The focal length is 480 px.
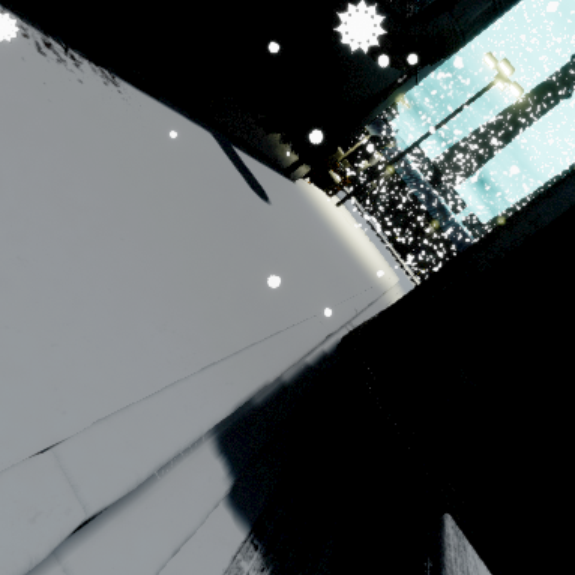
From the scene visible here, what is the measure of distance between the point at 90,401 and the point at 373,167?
203 ft

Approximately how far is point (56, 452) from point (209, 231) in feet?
11.8

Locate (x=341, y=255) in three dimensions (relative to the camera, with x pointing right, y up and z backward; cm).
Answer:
(153, 93, -1329)

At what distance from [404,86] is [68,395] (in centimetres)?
1340

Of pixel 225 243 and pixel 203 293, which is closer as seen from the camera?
pixel 203 293

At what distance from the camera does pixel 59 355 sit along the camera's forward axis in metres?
2.60

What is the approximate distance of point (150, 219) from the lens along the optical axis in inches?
176

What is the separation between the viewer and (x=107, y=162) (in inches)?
176

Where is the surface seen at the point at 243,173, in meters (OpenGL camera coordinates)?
(-0.84, 2.27, -9.36)

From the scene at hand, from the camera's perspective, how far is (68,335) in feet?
9.02

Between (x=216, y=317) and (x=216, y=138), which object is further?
(x=216, y=138)

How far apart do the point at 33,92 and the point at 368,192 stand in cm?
5948

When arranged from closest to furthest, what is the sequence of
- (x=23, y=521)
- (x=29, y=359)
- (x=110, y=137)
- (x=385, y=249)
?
1. (x=23, y=521)
2. (x=29, y=359)
3. (x=110, y=137)
4. (x=385, y=249)

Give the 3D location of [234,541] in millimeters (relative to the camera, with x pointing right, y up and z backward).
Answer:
(-305, -1549, -3260)

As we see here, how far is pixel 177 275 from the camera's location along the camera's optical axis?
4224 mm

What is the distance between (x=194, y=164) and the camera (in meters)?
6.84

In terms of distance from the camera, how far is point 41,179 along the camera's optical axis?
3416 mm

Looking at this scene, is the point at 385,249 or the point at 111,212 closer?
the point at 111,212

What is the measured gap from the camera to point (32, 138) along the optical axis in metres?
3.65

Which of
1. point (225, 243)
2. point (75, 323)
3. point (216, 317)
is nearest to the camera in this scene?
point (75, 323)

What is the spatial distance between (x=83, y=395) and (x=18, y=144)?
1.95 metres

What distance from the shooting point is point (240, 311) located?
15.9 ft

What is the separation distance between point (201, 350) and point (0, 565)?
6.70 ft
